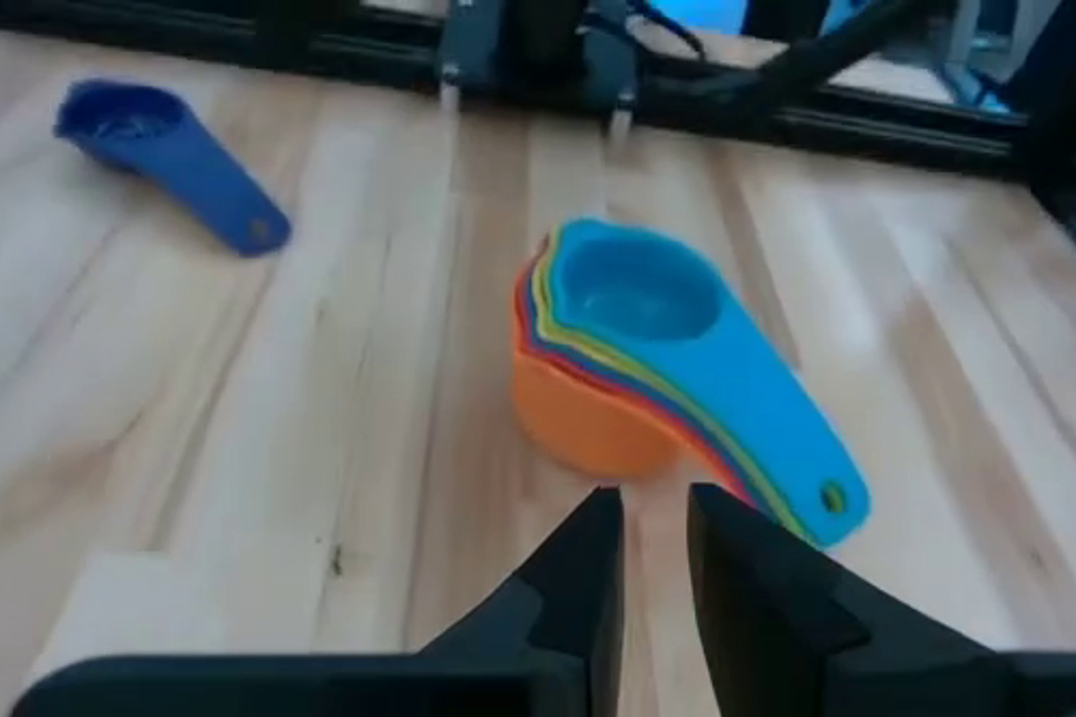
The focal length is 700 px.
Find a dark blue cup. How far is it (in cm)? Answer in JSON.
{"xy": [166, 149], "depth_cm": 30.8}
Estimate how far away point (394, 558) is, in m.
0.223
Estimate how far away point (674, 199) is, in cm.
39.8
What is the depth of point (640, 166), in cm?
41.3
